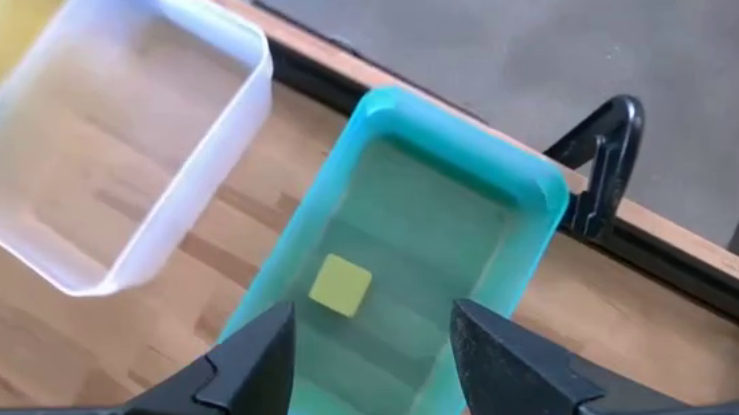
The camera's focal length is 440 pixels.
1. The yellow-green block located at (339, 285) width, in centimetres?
3.2 centimetres
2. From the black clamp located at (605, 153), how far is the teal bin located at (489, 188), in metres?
0.074 metres
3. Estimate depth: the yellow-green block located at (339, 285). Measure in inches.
10.5 inches
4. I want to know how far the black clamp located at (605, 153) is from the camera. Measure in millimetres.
279 millimetres
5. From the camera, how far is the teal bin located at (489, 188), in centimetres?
29.6 centimetres
